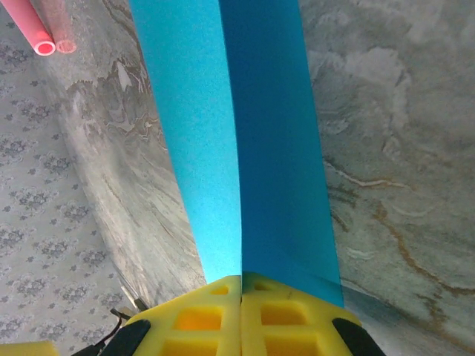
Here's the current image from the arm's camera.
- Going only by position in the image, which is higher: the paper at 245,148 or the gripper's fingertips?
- The paper at 245,148.
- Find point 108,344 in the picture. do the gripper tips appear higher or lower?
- Higher.
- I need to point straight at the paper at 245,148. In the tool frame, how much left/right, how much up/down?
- Right: 0.1 cm; up: 4.4 cm.
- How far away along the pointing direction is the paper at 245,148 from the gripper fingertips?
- 0.8 cm.
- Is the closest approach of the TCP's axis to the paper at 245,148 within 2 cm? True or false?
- False.
